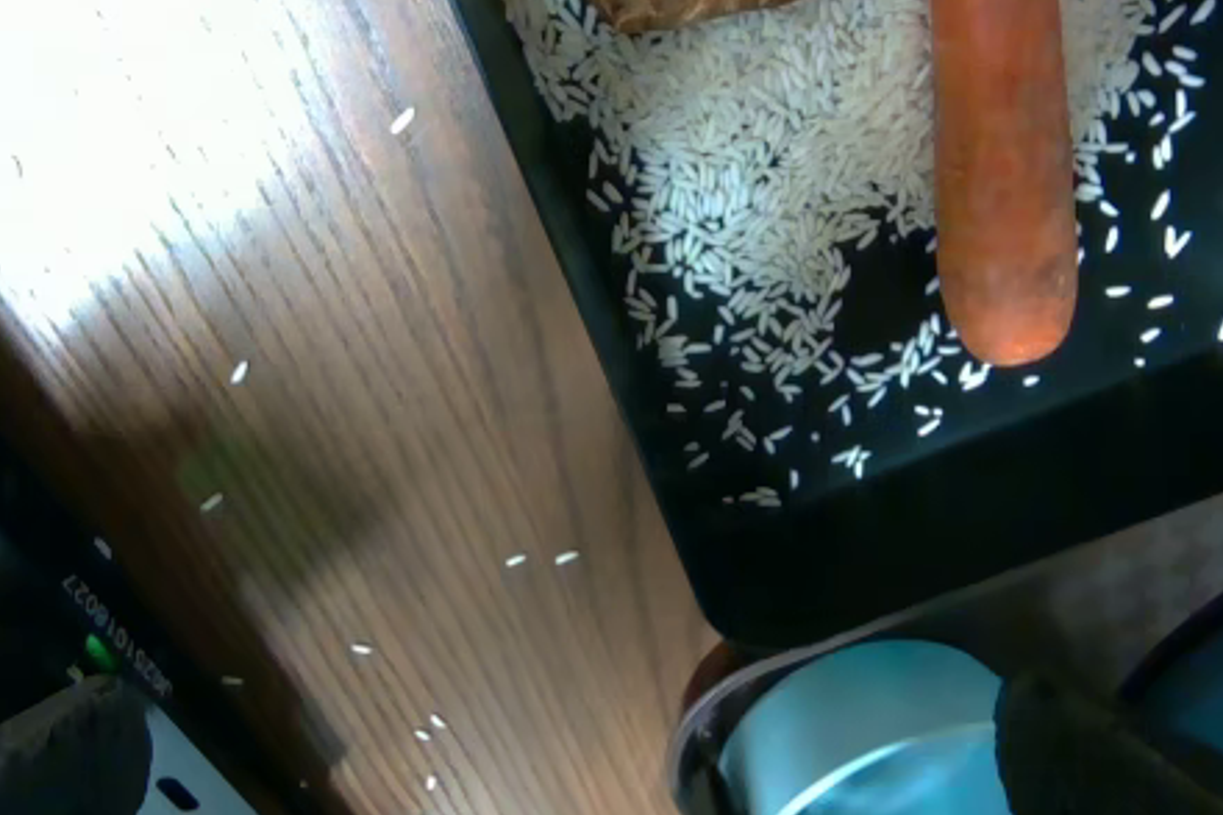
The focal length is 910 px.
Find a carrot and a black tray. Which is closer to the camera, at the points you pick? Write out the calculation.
Carrot: pixel (1007, 273), depth ≈ 19.3 cm
Black tray: pixel (1063, 457), depth ≈ 24.3 cm
Compare the depths: 19.3 < 24.3
Answer: carrot
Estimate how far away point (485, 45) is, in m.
0.177
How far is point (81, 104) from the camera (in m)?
0.181
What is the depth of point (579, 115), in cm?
19.1
